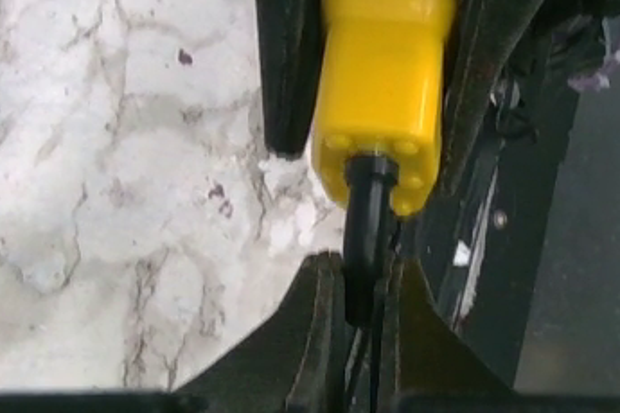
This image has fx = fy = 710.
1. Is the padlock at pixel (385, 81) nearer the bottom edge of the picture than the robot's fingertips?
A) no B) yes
A
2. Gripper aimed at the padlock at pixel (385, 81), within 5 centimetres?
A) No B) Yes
B
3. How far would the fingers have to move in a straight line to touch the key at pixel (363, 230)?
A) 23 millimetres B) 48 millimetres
A
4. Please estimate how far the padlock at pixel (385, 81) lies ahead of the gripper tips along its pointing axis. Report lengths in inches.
0.6 inches
